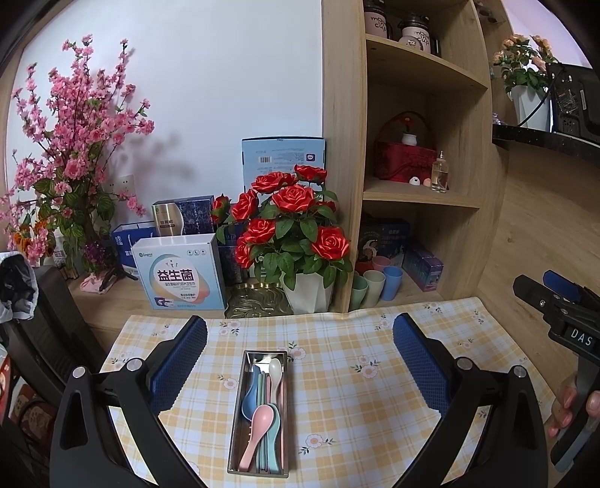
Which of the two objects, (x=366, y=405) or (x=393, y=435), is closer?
(x=393, y=435)

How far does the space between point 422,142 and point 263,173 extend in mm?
625

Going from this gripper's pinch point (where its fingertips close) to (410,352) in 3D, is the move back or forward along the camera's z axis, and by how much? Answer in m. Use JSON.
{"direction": "back", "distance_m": 0.042}

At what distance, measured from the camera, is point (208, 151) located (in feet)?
2.443

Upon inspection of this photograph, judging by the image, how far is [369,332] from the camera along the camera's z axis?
576 millimetres

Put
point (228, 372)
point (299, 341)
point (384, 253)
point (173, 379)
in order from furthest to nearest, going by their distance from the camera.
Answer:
point (384, 253) > point (299, 341) > point (228, 372) > point (173, 379)

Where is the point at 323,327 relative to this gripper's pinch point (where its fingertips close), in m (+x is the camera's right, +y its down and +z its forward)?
(0.066, 0.172, 0.458)

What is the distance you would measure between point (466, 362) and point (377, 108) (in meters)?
0.876

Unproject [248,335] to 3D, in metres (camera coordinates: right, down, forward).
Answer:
(-0.130, 0.225, 0.565)

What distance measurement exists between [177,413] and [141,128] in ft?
2.455

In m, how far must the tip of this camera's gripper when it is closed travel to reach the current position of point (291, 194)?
0.322

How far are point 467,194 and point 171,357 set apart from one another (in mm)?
804

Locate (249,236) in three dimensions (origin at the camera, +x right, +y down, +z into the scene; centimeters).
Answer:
(-9.6, -2.6, 44.8)

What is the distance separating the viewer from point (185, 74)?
1.954ft

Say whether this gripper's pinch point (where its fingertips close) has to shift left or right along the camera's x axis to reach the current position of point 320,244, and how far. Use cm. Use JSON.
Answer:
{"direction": "right", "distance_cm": 4.4}

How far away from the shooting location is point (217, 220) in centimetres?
57.1

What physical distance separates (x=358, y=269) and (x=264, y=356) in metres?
0.432

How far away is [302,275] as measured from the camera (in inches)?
21.71

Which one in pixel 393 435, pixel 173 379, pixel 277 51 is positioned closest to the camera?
pixel 173 379

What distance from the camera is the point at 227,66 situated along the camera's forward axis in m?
0.609

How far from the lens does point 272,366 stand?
45.8 cm

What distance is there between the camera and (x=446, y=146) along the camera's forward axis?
2.086ft

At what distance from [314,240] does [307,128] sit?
0.517m

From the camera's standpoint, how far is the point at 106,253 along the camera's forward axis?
0.725m

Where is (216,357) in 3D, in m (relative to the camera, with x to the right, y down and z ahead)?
(-0.197, 0.260, 0.488)

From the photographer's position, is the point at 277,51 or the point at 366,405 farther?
the point at 277,51
